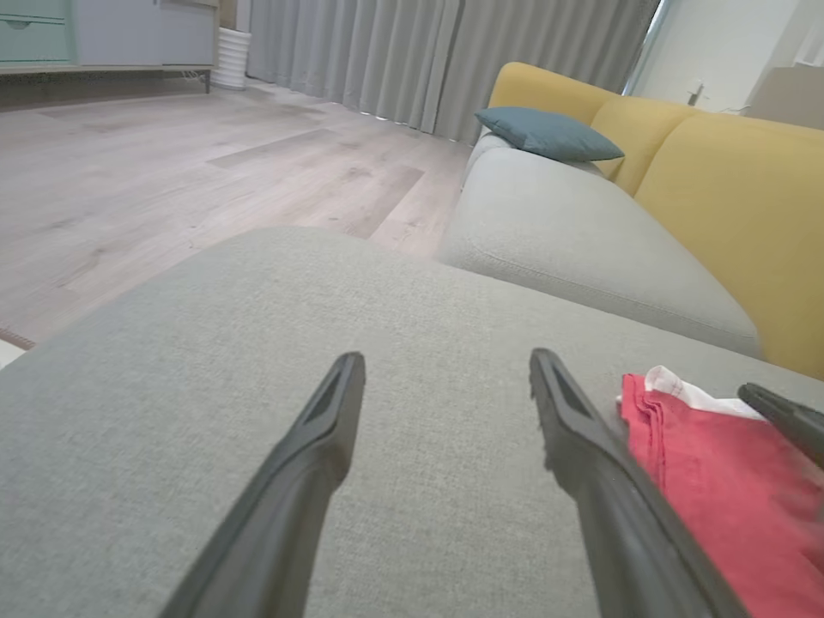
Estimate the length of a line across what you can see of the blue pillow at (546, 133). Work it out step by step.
Real span: about 64.3 cm
Endpoints: (477, 112), (623, 157)
Span in the image = sqrt((623 - 477)^2 + (157 - 112)^2) = 153 px
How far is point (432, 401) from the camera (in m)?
0.277
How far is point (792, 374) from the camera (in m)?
0.488
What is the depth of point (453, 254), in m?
0.713
